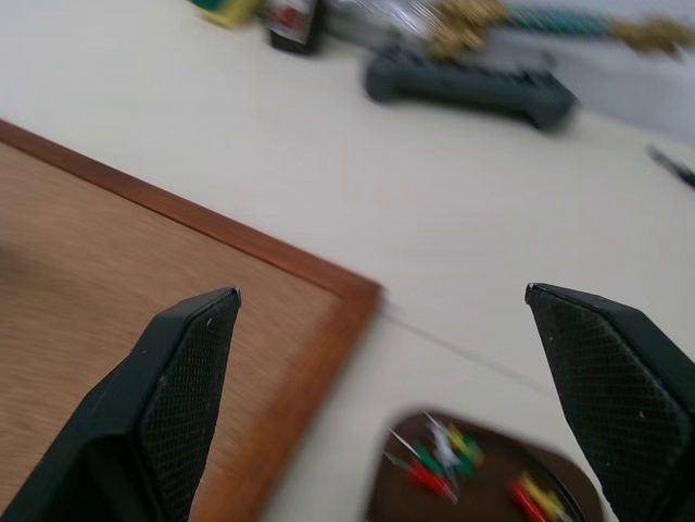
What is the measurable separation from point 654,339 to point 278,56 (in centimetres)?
50.3

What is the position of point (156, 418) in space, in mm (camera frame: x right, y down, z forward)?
(-26, 22, 61)

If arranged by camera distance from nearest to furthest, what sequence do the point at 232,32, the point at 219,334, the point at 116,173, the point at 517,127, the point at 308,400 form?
the point at 219,334 < the point at 308,400 < the point at 116,173 < the point at 517,127 < the point at 232,32

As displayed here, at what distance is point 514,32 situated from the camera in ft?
1.593

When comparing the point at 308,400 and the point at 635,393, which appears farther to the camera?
the point at 308,400

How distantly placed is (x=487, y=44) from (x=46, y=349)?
519 mm

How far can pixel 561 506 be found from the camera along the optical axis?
6.50 inches

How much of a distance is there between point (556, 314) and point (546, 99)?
417mm

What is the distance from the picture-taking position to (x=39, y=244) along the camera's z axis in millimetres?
227

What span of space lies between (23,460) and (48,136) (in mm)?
252

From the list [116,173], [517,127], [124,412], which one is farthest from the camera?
[517,127]

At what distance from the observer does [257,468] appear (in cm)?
15.8

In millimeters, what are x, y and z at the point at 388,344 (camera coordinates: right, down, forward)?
(25, 42, 220)

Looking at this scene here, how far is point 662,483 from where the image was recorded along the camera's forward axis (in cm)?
6.1

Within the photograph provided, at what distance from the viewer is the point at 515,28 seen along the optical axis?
0.477 meters

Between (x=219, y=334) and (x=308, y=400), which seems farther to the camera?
(x=308, y=400)

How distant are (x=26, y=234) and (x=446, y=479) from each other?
0.243 meters

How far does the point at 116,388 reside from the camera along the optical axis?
62mm

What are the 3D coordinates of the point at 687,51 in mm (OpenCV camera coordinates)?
(369, -223, 448)

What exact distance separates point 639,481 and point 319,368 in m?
0.139

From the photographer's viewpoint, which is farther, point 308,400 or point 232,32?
point 232,32

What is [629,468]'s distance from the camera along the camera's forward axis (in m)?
0.067

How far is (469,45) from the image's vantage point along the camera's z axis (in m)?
0.469
